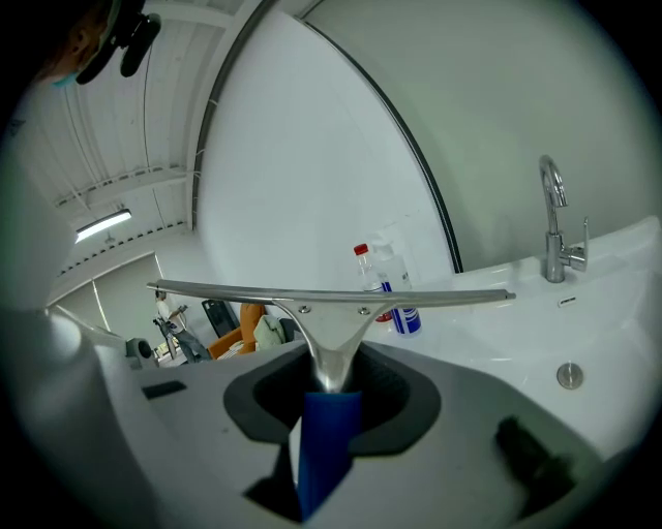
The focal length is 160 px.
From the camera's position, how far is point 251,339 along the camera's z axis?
45.48 inches

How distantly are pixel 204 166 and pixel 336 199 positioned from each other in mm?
2133

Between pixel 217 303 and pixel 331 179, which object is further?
pixel 217 303

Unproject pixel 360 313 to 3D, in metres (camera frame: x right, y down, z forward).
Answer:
(0.020, 0.034, 0.103)

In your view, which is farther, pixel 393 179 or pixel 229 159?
pixel 229 159

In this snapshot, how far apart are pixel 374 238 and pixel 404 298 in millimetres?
207

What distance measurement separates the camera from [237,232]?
4.011ft

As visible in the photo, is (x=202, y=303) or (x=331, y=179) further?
(x=202, y=303)

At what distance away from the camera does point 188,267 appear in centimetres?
272.4

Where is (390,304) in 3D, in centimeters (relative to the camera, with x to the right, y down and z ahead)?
(4.4, 3.0, 11.2)

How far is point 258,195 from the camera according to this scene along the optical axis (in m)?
0.84

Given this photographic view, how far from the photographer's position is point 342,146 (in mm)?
441

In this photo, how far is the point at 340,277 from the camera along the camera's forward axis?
0.65 metres

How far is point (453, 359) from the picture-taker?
0.686 feet

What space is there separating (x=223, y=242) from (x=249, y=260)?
0.70m

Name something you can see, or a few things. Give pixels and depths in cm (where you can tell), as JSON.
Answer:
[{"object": "blue handle", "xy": [330, 434]}, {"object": "blade", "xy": [332, 296], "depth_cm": 11.6}]

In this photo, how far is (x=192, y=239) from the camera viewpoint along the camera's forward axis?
289.8 centimetres

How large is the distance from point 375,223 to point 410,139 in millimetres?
359
